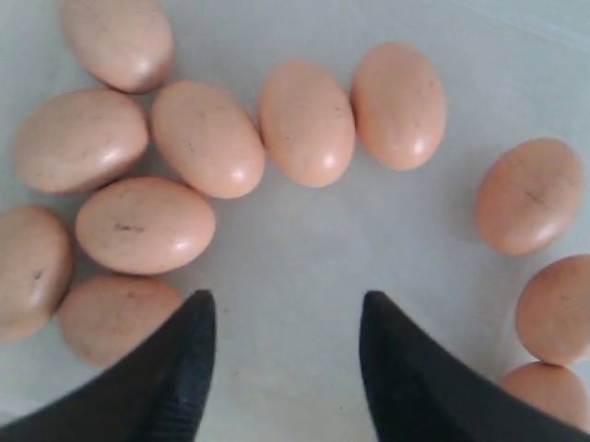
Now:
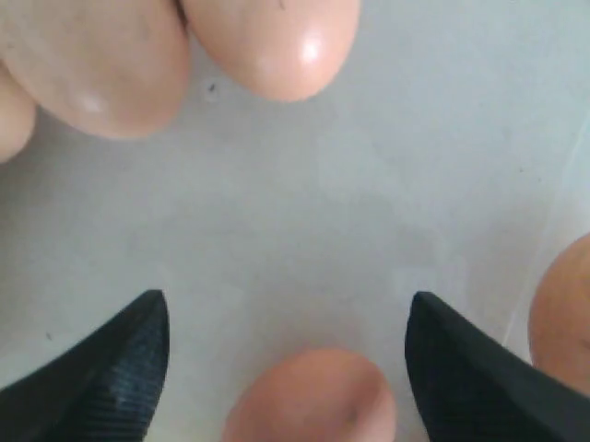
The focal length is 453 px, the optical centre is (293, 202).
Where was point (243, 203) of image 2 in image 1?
[355, 227]
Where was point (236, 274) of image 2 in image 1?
[347, 273]
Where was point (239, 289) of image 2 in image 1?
[348, 282]
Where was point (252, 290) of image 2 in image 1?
[356, 283]
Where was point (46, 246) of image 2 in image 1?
[233, 248]
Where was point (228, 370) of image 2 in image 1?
[337, 336]
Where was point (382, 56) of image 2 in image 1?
[440, 146]
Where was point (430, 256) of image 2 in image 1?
[465, 267]
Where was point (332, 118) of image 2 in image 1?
[410, 179]
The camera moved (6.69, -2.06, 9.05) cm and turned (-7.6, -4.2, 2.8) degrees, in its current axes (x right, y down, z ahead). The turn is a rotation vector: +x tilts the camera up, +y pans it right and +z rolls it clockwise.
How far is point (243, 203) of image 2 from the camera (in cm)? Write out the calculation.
Match in image 1: (355, 227)
Lens distortion: small
Corrected for the turn = (355, 227) rotated by (7.6, 4.2, -2.8) degrees = (389, 163)
Shift in x = 389 - 243 = 146 px
Pixels from centre = 389 - 293 = 96 px
Depth = (focal length * move right - pixels from centre * move ahead) / shift = (453 * 6.69 - 96 * 9.05) / 146 = (3030.57 - 868.8) / 146 = 2161.77 / 146 = 14.8 cm
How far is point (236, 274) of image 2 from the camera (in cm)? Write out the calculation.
Match in image 1: (347, 273)
Lens distortion: small
Corrected for the turn = (347, 273) rotated by (7.6, 4.2, -2.8) degrees = (382, 209)
Shift in x = 382 - 236 = 146 px
Pixels from centre = 382 - 293 = 89 px
Depth = (focal length * move right - pixels from centre * move ahead) / shift = (453 * 6.69 - 89 * 9.05) / 146 = (3030.57 - 805.45) / 146 = 2225.12 / 146 = 15.2 cm
